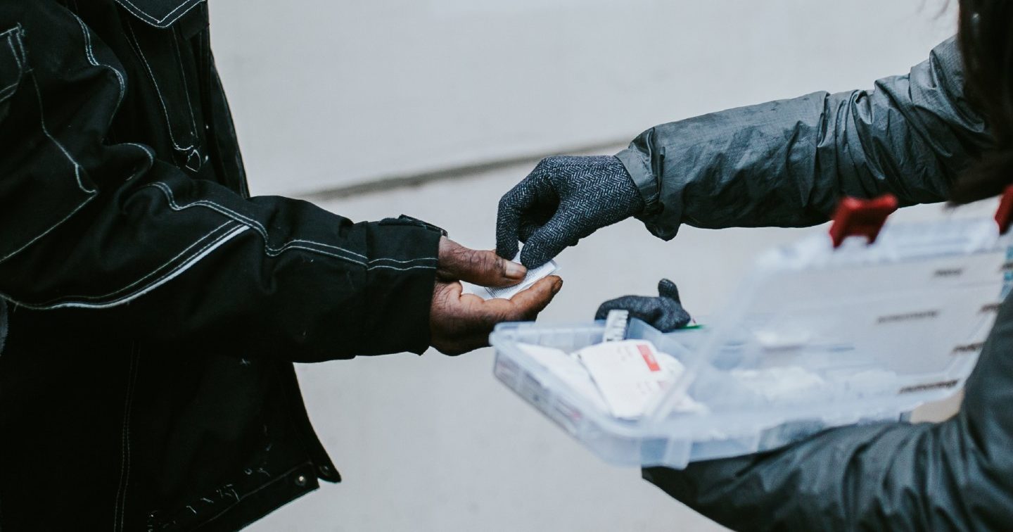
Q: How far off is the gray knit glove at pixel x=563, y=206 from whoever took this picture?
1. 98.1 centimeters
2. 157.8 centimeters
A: 1
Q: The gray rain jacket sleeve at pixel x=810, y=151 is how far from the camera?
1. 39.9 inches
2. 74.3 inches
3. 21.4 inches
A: 1
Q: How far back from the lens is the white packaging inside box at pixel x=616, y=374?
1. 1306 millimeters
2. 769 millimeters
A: 2
